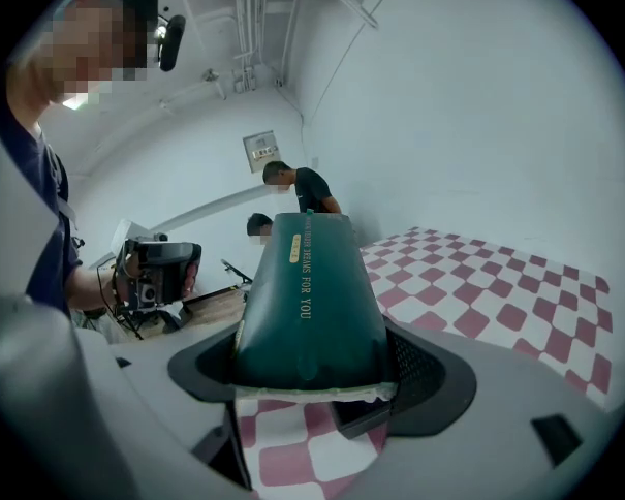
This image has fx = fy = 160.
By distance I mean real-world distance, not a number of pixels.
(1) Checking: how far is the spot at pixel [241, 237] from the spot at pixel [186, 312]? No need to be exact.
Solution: 1.5 m.
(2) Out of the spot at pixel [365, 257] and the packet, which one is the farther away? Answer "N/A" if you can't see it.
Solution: The spot at pixel [365, 257].
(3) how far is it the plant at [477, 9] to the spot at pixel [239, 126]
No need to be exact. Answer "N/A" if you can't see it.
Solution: N/A
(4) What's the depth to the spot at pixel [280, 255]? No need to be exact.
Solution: 0.1 m.
